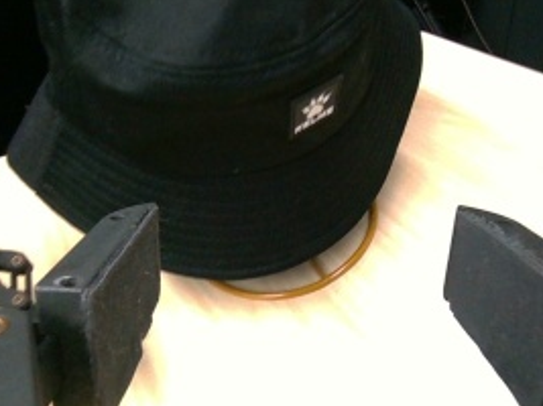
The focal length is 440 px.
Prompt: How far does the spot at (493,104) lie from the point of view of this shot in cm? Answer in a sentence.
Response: Its depth is about 41.4 cm.

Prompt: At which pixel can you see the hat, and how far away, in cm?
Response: (226,86), 18.5 cm

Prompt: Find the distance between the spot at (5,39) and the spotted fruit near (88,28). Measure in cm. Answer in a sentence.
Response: The camera can't see the spotted fruit from here.

